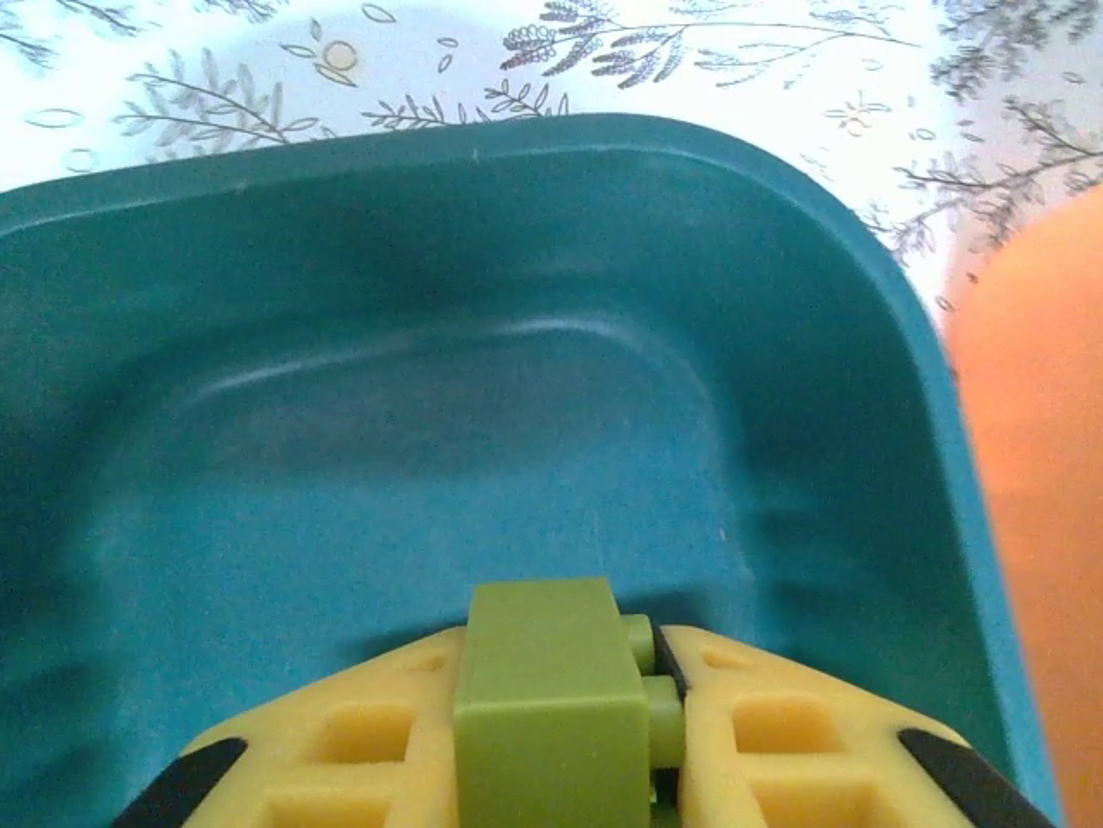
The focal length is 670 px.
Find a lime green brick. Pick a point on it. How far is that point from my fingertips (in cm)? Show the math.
Where the fingertips would meet: at (570, 661), depth ≈ 9.4 cm
Lime green brick: at (538, 664), depth ≈ 7.3 cm
Ahead = object depth − fingertip depth = 7.3 − 9.4 = -2.1 cm
Right of the fingertips ≈ -0.4 cm
Down from the fingertips ≈ -0.7 cm
Total distance = √(ahead² + right² + down²) = √((-2.1)² + (-0.4)² + (-0.7)²) = 2.2 cm
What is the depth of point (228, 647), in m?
0.14
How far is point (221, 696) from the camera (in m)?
0.14
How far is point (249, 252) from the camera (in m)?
0.10
